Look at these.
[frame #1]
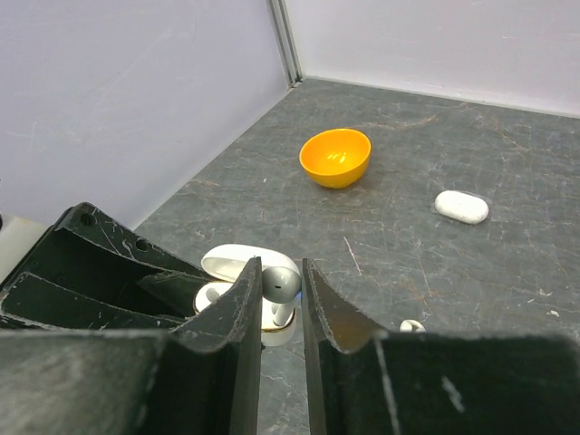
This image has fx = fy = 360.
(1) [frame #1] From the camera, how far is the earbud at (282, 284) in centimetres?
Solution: 15.2
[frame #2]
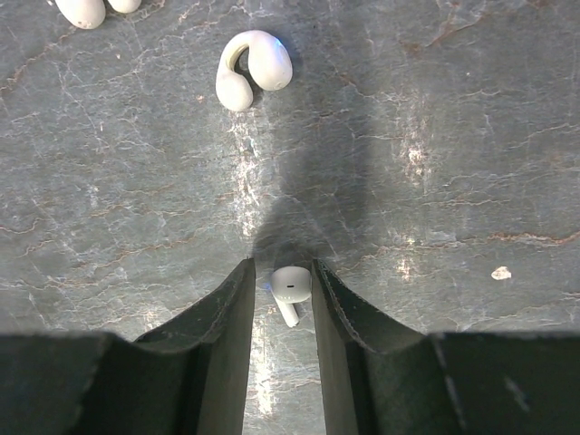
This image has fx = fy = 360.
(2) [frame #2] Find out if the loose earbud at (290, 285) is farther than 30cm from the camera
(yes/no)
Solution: No.
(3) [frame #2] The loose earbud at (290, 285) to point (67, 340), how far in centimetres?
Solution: 12.2
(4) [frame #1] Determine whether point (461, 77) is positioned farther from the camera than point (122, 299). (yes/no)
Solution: Yes.
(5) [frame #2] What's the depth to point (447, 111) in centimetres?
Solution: 12.1
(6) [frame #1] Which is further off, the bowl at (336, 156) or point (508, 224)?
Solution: bowl at (336, 156)
